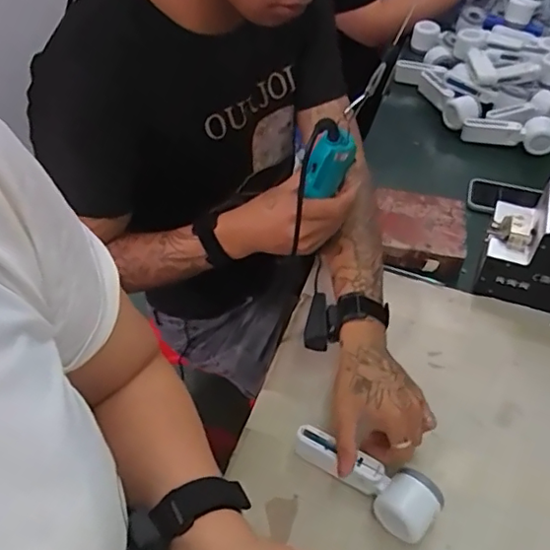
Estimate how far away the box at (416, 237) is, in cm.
86.7
